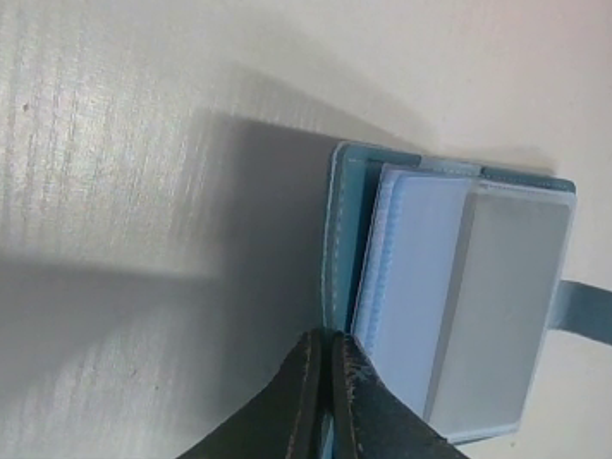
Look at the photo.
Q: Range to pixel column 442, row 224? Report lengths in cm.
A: About 15.7 centimetres.
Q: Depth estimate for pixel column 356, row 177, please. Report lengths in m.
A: About 0.141 metres.
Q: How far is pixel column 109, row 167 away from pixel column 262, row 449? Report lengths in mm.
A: About 79 millimetres.
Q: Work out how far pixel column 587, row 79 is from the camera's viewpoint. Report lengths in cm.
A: About 25.9 centimetres.
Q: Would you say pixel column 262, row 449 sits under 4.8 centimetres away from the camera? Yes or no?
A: No.
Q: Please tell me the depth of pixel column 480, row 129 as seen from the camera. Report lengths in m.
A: About 0.220 metres.
